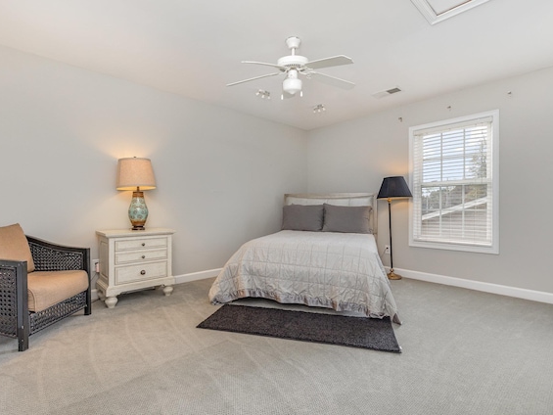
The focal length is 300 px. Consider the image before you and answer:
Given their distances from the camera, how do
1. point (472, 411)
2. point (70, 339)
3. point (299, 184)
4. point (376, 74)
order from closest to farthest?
point (472, 411), point (70, 339), point (376, 74), point (299, 184)

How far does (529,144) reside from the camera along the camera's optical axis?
11.1 ft

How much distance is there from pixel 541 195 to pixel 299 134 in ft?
11.9

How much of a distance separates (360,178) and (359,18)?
9.53ft

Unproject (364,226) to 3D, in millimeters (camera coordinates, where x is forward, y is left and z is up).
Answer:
(4003, -1179, -256)

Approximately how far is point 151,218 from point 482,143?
4.26m

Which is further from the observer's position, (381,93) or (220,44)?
(381,93)

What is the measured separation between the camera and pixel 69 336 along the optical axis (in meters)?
2.32

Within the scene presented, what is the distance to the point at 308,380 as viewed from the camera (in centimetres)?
178

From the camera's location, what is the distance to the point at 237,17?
229cm

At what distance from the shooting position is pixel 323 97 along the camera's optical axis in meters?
4.03

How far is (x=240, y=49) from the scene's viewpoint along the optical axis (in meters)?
2.77

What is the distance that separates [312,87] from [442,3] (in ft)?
5.58

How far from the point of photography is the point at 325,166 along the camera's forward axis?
18.1 ft

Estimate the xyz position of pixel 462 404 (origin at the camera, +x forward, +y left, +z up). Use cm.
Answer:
(158, -97, -103)

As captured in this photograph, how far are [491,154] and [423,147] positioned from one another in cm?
85

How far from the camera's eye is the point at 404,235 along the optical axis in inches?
175

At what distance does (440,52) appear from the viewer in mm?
2900

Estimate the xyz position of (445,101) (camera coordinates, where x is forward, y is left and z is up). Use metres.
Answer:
(4.01, -2.25, 1.42)

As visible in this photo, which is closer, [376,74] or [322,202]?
[376,74]

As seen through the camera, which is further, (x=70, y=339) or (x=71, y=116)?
(x=71, y=116)

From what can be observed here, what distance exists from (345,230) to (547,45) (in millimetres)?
2685

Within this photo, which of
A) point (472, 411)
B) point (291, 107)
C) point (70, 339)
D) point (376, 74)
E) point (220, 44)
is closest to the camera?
point (472, 411)
